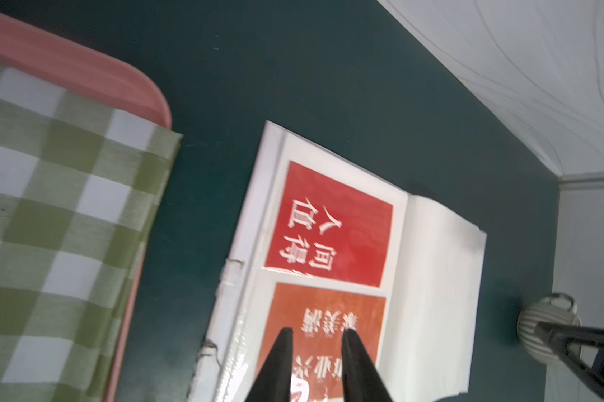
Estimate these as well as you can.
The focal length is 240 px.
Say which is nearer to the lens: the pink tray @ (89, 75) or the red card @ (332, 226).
That's the pink tray.
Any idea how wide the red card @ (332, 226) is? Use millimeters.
It measures about 91 mm.
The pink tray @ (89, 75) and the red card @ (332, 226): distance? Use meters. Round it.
Roughly 0.21 m in a straight line.
